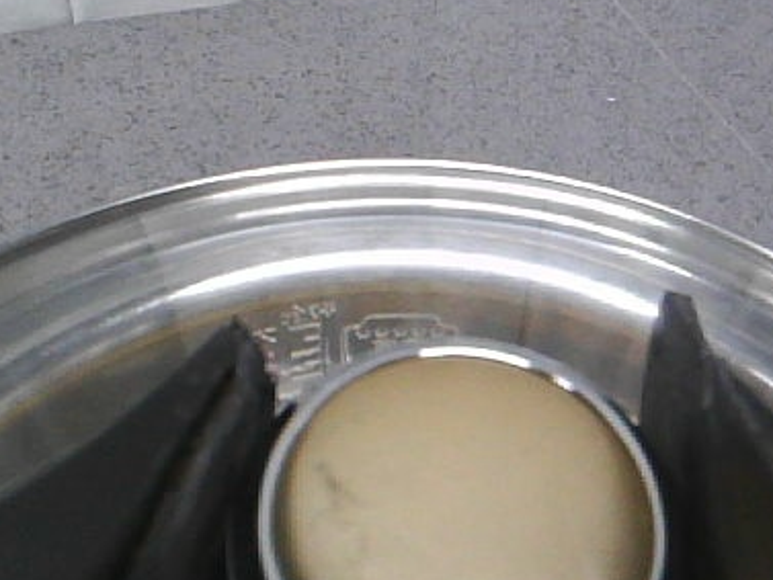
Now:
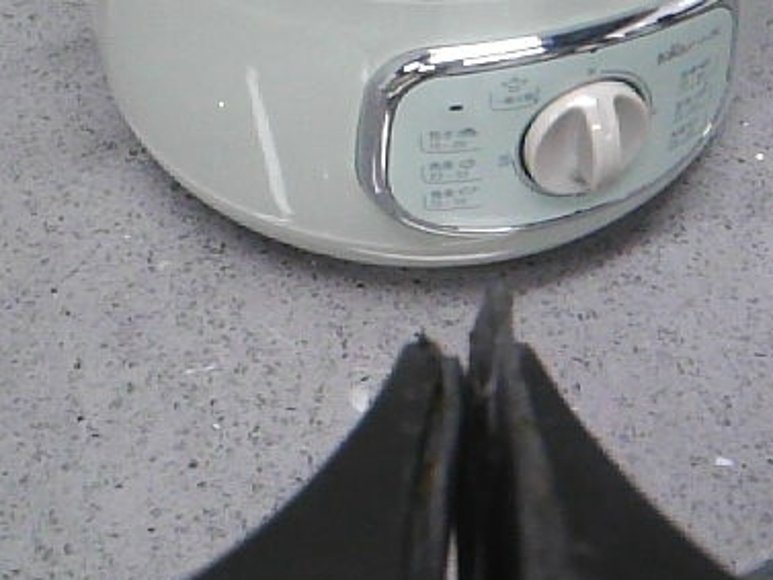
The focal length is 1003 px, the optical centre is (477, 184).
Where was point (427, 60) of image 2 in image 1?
out of view
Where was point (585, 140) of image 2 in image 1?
out of view
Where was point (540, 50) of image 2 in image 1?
out of view
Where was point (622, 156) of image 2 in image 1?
out of view
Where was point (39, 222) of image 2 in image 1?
out of view
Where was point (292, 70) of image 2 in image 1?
out of view
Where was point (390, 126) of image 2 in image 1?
out of view
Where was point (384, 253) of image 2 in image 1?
out of view
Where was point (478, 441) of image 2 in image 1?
on the gripper
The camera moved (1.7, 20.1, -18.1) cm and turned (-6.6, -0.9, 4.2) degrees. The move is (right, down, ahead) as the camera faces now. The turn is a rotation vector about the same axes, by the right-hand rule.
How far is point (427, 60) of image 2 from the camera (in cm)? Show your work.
Match in image 1: out of view, so can't triangulate
Depth ≈ 26.1 cm
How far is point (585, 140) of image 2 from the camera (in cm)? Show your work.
Match in image 1: out of view, so can't triangulate
Depth ≈ 27.8 cm
